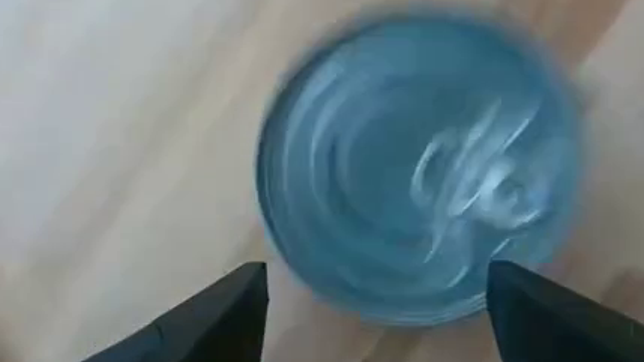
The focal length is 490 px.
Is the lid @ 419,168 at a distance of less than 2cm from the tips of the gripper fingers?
no
